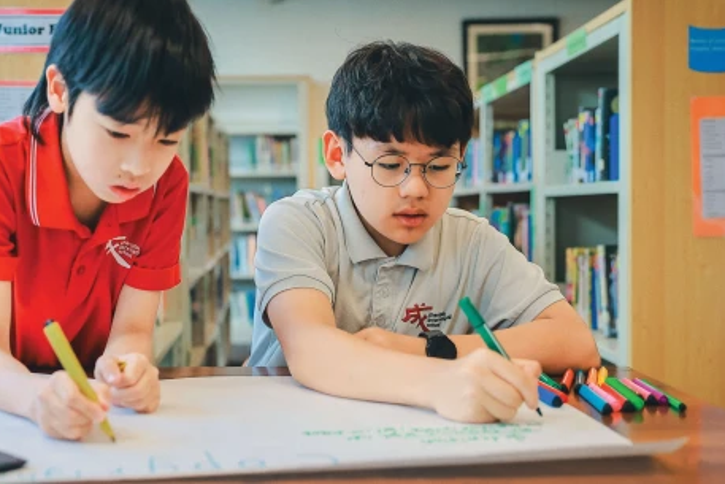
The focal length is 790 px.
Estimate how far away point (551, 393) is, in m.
0.887
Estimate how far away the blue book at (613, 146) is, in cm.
221.5
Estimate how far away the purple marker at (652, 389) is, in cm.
88.0
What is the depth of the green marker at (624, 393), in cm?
88.5
